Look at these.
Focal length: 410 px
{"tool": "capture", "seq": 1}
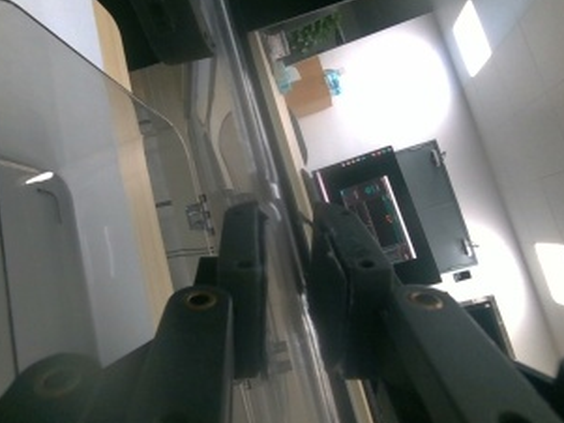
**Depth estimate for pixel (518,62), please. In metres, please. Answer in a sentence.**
It's roughly 3.15 meters from the lens.

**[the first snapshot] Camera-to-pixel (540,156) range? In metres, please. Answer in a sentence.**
Its depth is about 3.25 meters.

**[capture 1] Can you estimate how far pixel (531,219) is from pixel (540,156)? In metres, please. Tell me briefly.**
Close to 0.67 meters.

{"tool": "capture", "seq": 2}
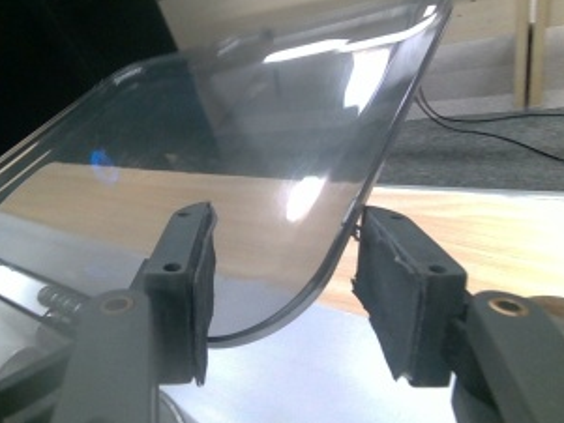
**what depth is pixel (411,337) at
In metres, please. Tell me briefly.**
Maybe 0.08 meters.

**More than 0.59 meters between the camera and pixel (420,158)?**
yes

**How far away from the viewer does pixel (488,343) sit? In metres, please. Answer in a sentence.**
Pixel (488,343) sits about 0.06 meters away.

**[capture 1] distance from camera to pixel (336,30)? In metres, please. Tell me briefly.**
4.71 meters or so.

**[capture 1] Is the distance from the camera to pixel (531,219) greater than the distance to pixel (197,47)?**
yes

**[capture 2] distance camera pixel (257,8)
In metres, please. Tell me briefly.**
1.32 meters.

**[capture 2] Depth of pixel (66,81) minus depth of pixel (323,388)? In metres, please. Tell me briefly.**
1.10 meters.

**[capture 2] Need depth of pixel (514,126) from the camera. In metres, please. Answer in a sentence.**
It's 1.23 meters away.

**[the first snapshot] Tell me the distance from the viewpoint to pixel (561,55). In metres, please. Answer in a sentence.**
Its depth is about 2.71 meters.

